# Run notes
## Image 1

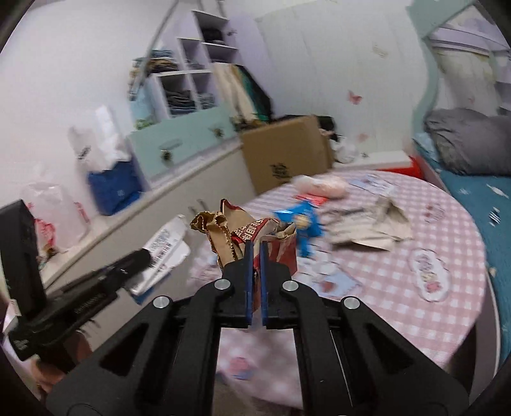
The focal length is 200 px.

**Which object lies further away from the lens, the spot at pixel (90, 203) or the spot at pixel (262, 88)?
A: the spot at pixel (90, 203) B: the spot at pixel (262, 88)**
B

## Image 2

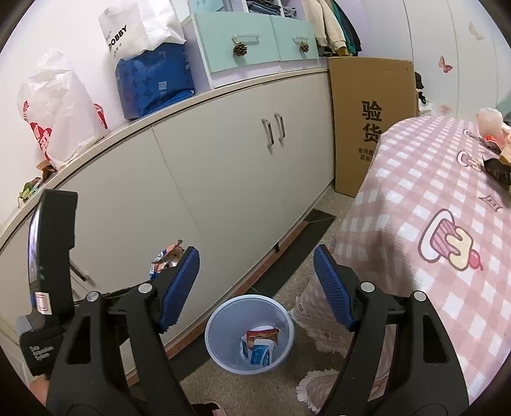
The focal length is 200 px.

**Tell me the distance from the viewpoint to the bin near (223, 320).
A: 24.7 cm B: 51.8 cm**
B

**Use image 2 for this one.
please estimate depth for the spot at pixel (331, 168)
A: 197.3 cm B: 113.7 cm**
B

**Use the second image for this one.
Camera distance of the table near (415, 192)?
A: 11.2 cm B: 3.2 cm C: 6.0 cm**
A

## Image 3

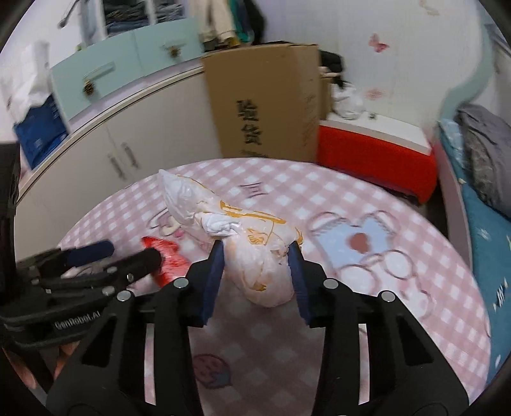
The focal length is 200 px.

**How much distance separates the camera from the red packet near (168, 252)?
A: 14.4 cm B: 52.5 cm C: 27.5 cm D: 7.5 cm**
A

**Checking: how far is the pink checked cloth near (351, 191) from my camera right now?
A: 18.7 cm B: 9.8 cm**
A

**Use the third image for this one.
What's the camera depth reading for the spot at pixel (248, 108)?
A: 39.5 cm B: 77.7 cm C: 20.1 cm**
B

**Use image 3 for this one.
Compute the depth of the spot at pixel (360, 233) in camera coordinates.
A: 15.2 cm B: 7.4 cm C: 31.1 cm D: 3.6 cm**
A

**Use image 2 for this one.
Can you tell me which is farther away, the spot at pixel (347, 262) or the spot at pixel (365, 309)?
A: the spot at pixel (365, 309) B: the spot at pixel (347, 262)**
B

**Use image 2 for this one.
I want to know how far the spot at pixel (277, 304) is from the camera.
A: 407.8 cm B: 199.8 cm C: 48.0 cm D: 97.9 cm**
C

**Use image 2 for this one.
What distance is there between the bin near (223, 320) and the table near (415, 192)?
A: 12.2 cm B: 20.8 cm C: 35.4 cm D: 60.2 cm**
D

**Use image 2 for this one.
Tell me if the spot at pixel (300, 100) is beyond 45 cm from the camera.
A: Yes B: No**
A

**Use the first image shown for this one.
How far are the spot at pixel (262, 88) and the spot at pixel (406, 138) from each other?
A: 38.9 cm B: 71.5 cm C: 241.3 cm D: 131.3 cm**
D

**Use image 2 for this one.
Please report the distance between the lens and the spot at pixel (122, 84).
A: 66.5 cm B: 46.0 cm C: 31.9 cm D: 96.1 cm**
B

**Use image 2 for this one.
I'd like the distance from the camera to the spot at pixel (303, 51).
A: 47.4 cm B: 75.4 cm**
B

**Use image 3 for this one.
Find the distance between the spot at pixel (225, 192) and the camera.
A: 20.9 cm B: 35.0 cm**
A

